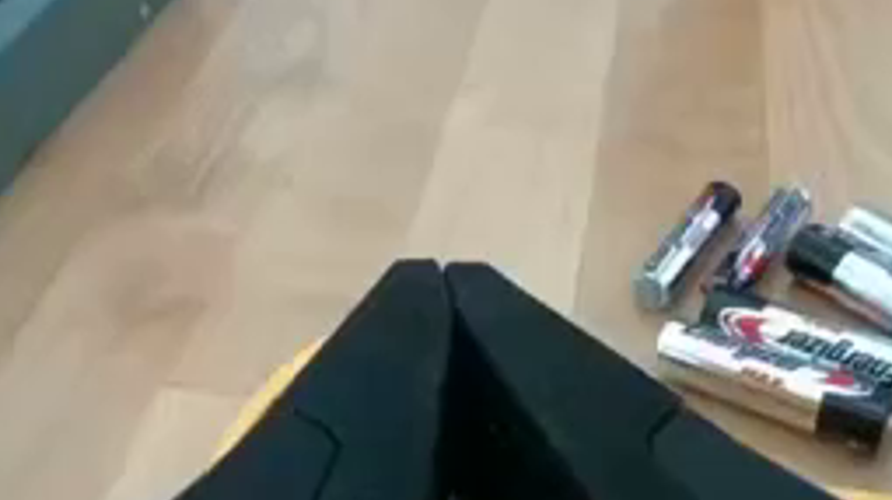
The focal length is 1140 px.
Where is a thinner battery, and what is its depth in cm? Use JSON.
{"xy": [757, 375], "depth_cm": 24.2}
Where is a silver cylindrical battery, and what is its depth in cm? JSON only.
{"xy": [876, 291], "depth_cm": 25.7}
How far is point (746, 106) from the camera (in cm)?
33.7
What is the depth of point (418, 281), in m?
0.097
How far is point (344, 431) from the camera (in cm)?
6.9
